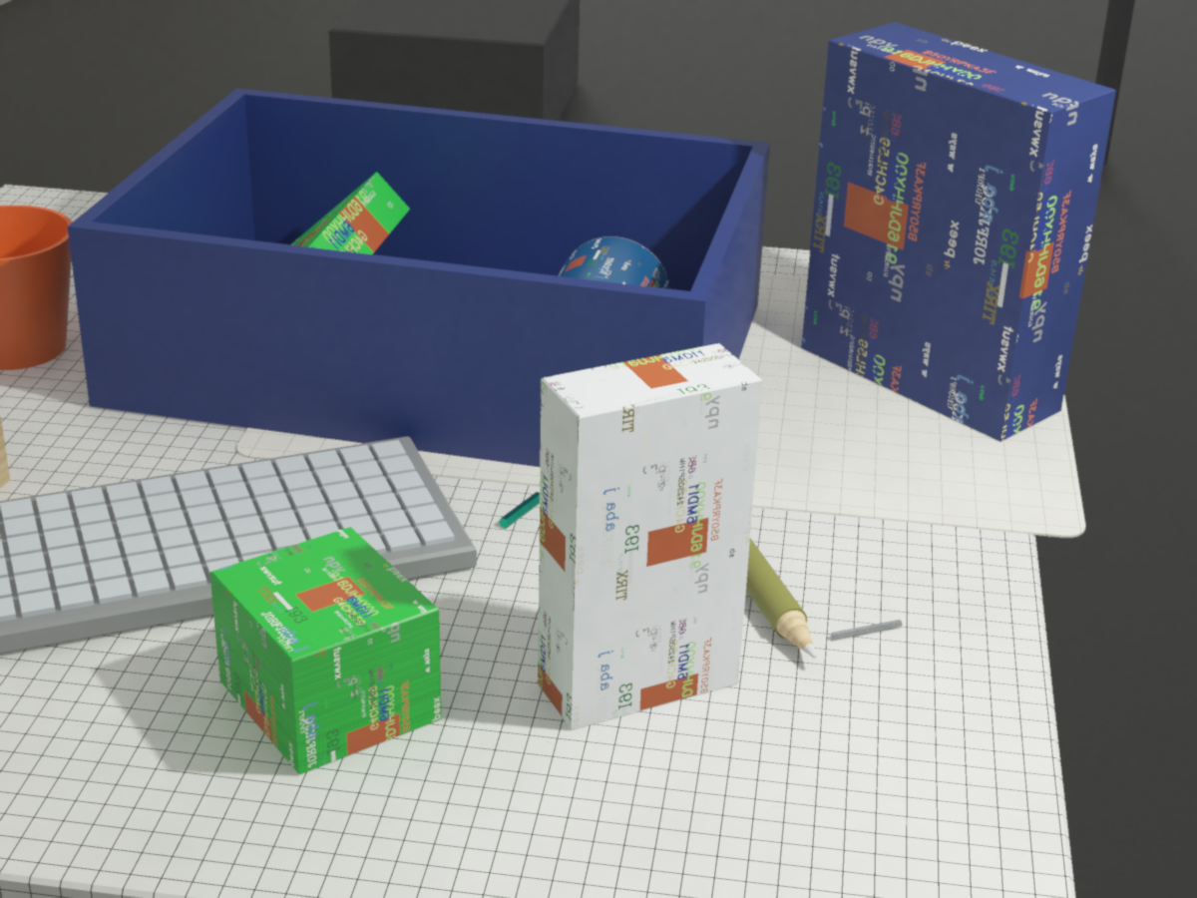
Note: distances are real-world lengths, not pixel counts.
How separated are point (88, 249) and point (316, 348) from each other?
0.147m

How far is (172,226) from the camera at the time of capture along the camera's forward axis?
121.1cm

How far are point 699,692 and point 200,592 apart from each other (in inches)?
10.26

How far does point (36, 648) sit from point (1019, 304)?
58.5 cm

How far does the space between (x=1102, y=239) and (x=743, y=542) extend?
8.841ft

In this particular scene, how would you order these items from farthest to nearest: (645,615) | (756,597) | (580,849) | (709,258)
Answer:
(709,258) → (756,597) → (645,615) → (580,849)

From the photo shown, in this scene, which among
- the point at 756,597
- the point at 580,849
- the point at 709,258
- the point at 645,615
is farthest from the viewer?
the point at 709,258

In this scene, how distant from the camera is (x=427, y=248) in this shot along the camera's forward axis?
1329 millimetres

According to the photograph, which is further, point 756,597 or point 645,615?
point 756,597

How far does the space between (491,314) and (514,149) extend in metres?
0.255

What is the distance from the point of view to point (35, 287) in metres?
1.164

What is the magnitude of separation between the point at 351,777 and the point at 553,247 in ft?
1.793

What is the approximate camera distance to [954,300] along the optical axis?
1132 mm

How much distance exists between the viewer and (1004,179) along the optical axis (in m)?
1.075

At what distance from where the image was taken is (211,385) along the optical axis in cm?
112.2

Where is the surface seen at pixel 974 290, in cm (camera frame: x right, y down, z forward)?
(22.6, -9.5, 111.8)

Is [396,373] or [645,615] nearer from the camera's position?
[645,615]

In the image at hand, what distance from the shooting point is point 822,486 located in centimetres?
108.9

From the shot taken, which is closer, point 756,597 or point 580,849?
point 580,849

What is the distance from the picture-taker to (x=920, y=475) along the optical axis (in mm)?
1103

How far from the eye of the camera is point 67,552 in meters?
0.976

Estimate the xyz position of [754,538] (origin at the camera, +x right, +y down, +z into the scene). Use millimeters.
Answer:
(87, 50, 1040)

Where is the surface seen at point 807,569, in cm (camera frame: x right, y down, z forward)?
(11.4, 6.6, 101.4)
